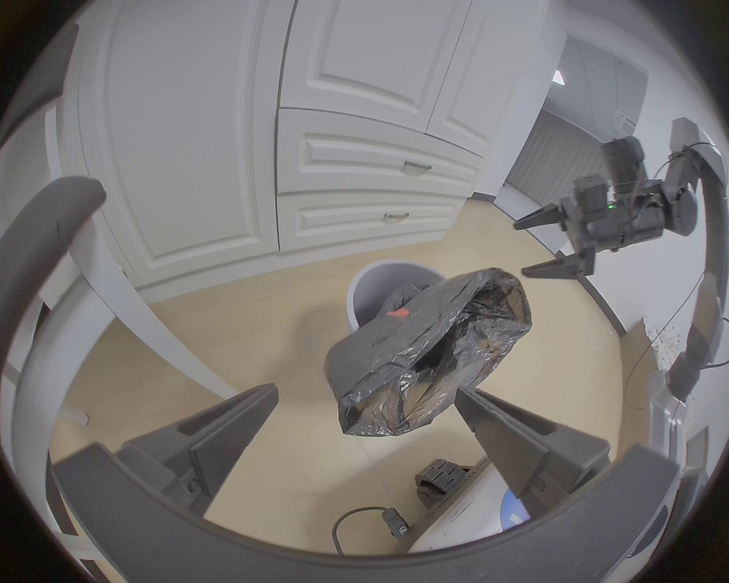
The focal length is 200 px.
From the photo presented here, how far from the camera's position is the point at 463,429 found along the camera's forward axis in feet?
1.295

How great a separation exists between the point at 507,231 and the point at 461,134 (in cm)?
132.4

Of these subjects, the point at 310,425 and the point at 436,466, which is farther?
the point at 310,425

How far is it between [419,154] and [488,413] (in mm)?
626

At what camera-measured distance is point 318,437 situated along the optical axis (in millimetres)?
338

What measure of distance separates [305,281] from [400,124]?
51.9 cm

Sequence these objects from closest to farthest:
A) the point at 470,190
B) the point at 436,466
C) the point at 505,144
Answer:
1. the point at 436,466
2. the point at 470,190
3. the point at 505,144

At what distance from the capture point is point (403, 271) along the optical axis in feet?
1.215

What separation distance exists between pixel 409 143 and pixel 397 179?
0.364ft

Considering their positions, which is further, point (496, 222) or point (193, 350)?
point (496, 222)

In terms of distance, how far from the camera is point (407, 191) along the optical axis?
1.937ft

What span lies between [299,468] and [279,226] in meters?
0.551

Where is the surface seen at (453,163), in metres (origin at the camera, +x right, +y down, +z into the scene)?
(0.308, -0.443, 0.567)

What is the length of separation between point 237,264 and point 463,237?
1148mm

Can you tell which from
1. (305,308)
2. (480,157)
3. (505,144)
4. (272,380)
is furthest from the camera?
(505,144)

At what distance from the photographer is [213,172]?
0.294 metres

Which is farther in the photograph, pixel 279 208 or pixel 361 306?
pixel 279 208

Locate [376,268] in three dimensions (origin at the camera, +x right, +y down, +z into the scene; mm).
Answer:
(22, -41, 340)

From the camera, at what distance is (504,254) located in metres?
1.107

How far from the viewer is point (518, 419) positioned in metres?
0.055

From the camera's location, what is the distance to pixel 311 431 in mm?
342

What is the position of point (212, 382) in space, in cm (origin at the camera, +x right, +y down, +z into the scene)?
(-22.2, 13.3, 22.7)

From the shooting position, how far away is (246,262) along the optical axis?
510mm
